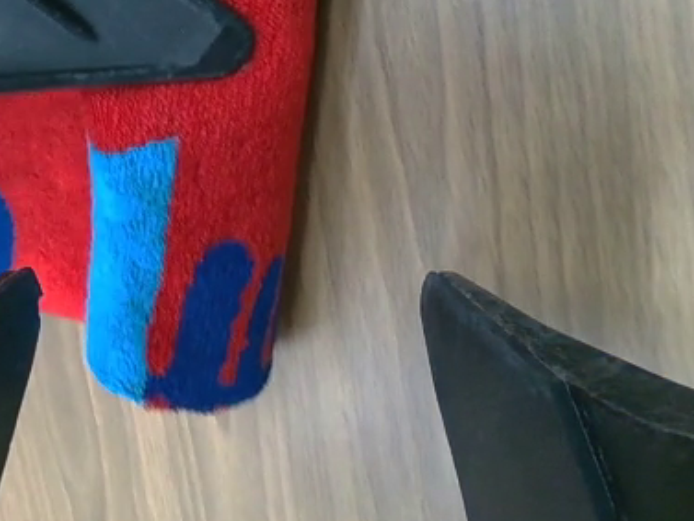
What's the camera's distance to pixel (678, 468)?
6.6cm
Is it pixel (54, 485) or pixel (424, 94) that's farther from the camera?
pixel (54, 485)
Depth of pixel (80, 188) minus depth of pixel (168, 8)?
7.2cm
I'm trying to figure out if pixel (672, 140) or pixel (426, 197) is closer to the camera. Which?
pixel (672, 140)
Please determine how far apart pixel (54, 485) and pixel (168, 8) are.
19.5cm
what is distance between pixel (672, 140) and pixel (426, 197)
5.5cm
Compute the norm of the vector from pixel (80, 188) to pixel (678, 468).
19.7cm
